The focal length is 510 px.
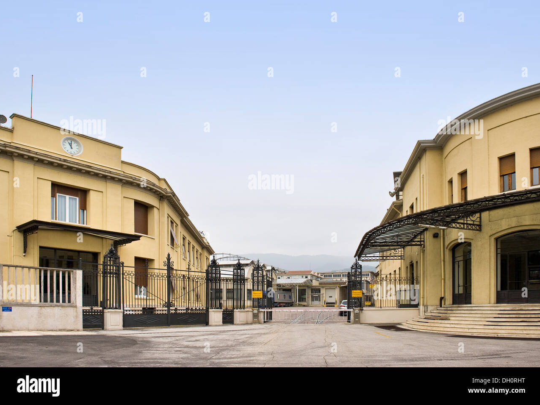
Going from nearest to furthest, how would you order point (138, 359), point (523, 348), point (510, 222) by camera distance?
point (138, 359) → point (523, 348) → point (510, 222)

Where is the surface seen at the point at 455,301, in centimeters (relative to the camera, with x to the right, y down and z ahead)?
(895, 476, 2443)

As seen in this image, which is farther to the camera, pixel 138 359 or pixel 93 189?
pixel 93 189

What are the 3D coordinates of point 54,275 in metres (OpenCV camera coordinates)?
(-7.34, 2.48, 17.34)

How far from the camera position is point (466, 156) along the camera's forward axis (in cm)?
2342

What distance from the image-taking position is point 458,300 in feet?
79.3

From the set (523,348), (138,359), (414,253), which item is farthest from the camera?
(414,253)

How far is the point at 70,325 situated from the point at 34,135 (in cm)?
1026

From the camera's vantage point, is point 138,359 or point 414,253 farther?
point 414,253

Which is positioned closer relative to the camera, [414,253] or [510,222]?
[510,222]

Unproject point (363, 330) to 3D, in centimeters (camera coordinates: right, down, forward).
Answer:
(392, 537, 2129)

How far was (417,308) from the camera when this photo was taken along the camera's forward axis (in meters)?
28.4

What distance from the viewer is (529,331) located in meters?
16.7

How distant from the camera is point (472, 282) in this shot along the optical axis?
22.2 metres

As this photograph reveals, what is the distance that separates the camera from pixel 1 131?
2215cm

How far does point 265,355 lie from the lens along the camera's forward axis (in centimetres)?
1091

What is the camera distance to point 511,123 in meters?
21.1

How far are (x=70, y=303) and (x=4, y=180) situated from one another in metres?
7.64

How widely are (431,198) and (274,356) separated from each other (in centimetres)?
1827

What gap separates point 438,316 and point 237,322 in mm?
9866

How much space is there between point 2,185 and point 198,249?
105 feet

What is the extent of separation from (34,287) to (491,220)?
58.6 ft

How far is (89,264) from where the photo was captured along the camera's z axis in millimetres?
25910
